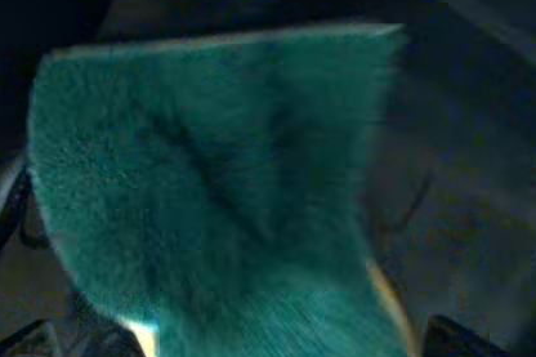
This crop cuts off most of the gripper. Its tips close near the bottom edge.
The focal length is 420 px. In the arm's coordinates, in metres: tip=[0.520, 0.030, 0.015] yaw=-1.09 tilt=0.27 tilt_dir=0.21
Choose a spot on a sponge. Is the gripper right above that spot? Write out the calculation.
Sponge: at (200, 135)
Going straight down, the gripper lands at: (234, 299)
Offset right in the picture ≈ -0.009 m
Offset up in the picture ≈ 0.046 m
Picture right, in the arm's axes = (cos(yaw), sin(yaw)) = (cos(-1.09), sin(-1.09)) = (0.462, -0.887)
Picture up, in the arm's axes = (-sin(yaw), cos(yaw)) = (0.887, 0.462)
Move = offset right · picture right + offset up · picture up = -0.009 · (0.462, -0.887) + 0.046 · (0.887, 0.462) = (0.037, 0.029) m
Target = tip + move = (0.520, 0.030) + (0.037, 0.029) = (0.557, 0.059) m
Length of the move = √(0.037² + 0.029²) = 0.047 m
Lined up (within 0.02 m)? 0.047 ≥ 0.02, so no
